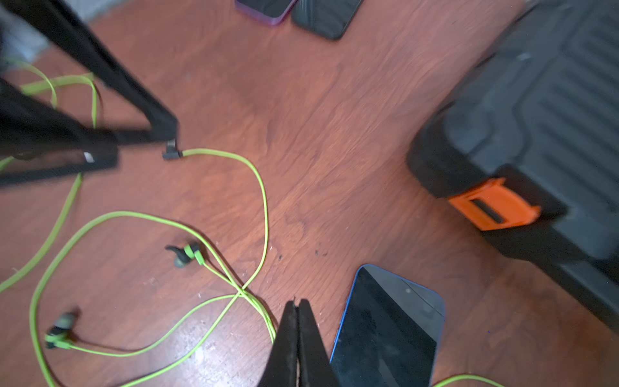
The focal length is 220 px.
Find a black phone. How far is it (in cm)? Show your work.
Pixel: (392, 324)
Edge pixels: (341, 322), (438, 344)
Size in pixels = √((438 - 341)² + (344 - 322)²) = 99 px
True size ≈ 7.8 cm
Distance from the camera = focal length × true size / size in pixels = 220 × 7.8 / 99 = 17.3 cm
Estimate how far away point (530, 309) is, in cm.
18.7
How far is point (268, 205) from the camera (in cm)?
21.0
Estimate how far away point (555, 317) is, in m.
0.185
